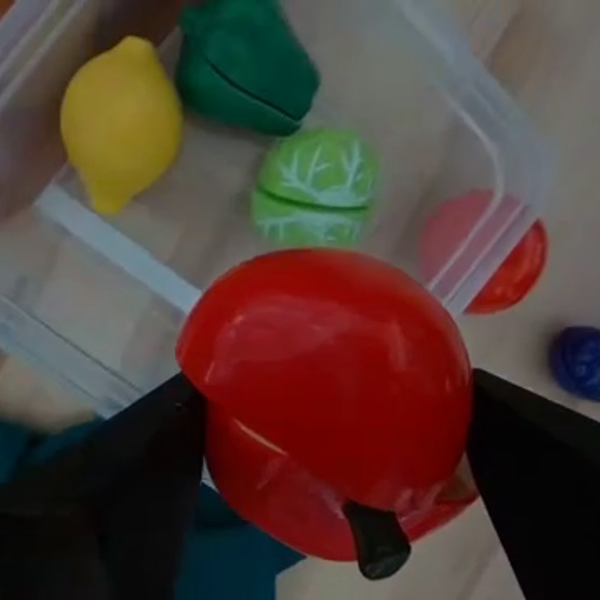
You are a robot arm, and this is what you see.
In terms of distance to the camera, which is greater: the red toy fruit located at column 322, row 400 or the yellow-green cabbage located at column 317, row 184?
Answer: the yellow-green cabbage
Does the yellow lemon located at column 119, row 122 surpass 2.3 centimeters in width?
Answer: yes
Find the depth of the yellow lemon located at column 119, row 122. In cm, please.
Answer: approx. 18 centimeters
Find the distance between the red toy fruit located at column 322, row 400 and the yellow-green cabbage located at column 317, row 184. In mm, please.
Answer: approx. 130 millimeters
